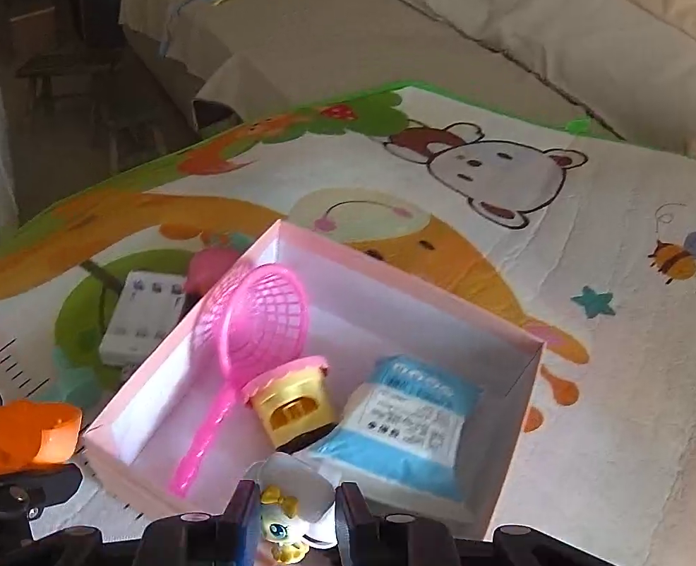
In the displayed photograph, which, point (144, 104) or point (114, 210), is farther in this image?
point (144, 104)

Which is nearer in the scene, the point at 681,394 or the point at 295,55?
the point at 681,394

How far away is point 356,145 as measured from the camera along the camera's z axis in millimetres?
655

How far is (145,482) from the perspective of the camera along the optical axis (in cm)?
22.3

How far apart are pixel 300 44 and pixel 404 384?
91.3cm

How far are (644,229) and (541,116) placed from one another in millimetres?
478

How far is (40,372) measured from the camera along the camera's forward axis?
316 mm

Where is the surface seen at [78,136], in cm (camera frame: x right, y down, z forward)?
(-76.2, -45.3, 135.1)

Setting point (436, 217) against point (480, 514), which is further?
point (436, 217)

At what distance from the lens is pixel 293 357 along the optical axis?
34.4 cm

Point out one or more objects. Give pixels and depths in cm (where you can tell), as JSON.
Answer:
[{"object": "beige sofa", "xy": [500, 12], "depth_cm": 112.7}, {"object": "pink box", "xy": [394, 316], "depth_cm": 35.9}, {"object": "pink net", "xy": [267, 323]}, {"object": "blue-white packet", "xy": [401, 429], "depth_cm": 27.4}, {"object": "yellow toy house", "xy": [291, 408], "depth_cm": 29.3}]

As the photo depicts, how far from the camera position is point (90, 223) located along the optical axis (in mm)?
477

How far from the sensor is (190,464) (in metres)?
0.273

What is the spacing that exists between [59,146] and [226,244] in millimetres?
1219

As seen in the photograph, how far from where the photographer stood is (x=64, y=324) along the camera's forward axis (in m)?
0.348

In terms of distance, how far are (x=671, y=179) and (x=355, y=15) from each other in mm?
892

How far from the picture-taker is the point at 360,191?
0.527m

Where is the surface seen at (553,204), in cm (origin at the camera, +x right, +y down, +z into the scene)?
(24.9, -10.1, 60.3)
